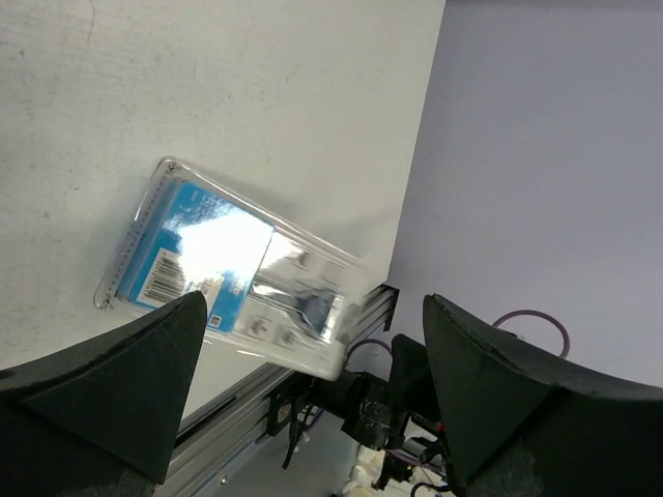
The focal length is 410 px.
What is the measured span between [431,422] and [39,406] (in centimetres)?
37.9

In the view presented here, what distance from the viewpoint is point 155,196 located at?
259mm

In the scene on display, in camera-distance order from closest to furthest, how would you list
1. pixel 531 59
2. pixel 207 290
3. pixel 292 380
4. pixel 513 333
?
1. pixel 207 290
2. pixel 292 380
3. pixel 531 59
4. pixel 513 333

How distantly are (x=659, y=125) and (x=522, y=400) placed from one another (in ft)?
2.296

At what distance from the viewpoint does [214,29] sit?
262mm

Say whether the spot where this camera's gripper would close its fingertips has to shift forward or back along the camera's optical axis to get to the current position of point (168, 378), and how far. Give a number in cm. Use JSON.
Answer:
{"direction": "back", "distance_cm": 3.6}

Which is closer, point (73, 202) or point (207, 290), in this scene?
point (73, 202)

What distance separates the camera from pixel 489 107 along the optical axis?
679 mm

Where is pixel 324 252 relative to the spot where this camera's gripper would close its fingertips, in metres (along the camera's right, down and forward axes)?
(0.001, -0.018, 0.181)

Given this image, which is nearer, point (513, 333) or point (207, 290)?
point (207, 290)

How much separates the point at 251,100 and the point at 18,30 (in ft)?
0.515

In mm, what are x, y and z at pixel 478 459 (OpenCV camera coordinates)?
(35, 48, 95)

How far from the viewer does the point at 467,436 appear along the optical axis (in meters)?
0.102

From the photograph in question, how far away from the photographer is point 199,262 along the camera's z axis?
270 millimetres

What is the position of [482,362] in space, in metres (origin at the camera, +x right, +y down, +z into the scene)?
(0.035, 0.025, 0.092)

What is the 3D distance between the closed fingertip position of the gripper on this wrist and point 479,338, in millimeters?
65

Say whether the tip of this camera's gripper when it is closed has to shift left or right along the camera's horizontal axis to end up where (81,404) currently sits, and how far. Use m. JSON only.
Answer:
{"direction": "left", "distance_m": 0.041}

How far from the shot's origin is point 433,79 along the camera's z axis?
28.06 inches

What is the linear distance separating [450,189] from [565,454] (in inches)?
28.18

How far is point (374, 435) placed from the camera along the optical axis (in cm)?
48.3

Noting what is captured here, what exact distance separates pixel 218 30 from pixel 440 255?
59.8cm

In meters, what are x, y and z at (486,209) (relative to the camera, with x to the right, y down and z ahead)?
(0.276, -0.076, 0.714)

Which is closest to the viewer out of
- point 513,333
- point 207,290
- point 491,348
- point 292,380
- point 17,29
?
point 491,348

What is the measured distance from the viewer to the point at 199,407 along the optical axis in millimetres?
362

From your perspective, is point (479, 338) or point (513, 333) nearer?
point (479, 338)

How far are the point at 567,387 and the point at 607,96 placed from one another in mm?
702

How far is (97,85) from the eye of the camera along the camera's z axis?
0.682ft
